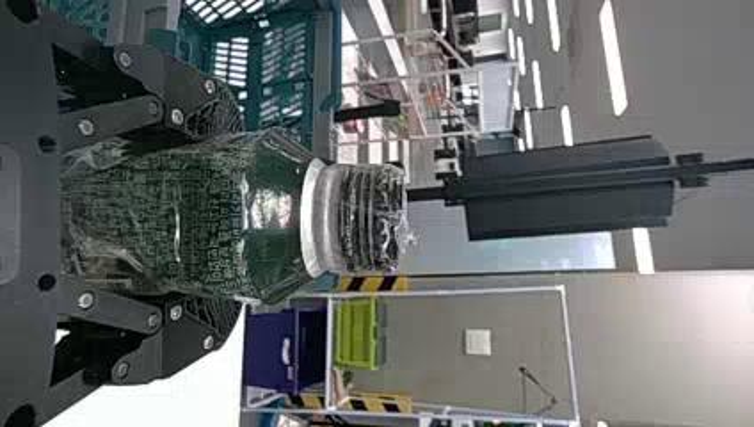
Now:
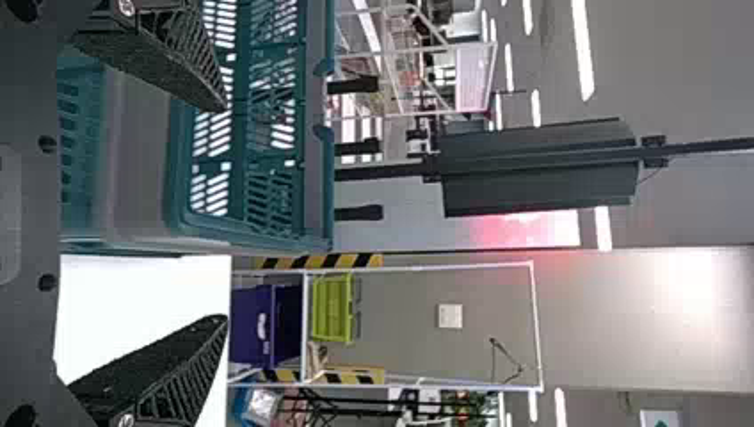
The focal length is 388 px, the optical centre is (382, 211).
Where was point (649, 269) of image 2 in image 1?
[693, 294]
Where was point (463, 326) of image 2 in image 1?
[491, 353]
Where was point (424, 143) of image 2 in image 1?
[452, 162]
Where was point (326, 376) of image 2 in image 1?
[351, 402]
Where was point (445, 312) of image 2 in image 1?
[473, 338]
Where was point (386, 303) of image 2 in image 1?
[412, 328]
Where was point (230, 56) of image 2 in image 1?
[242, 93]
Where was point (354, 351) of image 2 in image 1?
[380, 377]
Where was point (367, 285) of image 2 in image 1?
[392, 309]
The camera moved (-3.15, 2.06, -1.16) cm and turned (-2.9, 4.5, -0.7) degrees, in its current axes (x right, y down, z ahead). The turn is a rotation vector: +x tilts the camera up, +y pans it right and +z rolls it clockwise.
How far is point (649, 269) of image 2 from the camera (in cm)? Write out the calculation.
Match in image 1: (693, 294)
Lens distortion: small
With the camera's turn undone = (693, 294) rotated by (2.9, -4.5, 0.7) degrees = (642, 273)
Parallax in x = 642 − 649 = -7 px, too small to triangulate
Depth ≈ 193.9 cm
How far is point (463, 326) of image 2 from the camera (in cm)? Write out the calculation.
Match in image 1: (491, 353)
Lens distortion: small
With the camera's turn undone = (491, 353) rotated by (2.9, -4.5, 0.7) degrees = (456, 330)
Parallax in x = 456 − 463 = -7 px, too small to triangulate
Depth ≈ 206.2 cm
